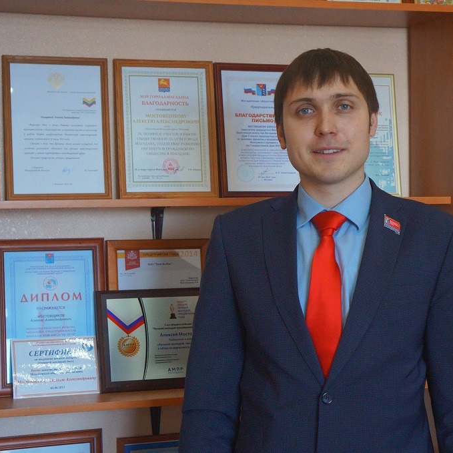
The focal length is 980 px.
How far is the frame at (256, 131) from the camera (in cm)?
235.3
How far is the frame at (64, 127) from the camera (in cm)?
220.6
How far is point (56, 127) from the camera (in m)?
2.196
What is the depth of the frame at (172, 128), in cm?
228.7
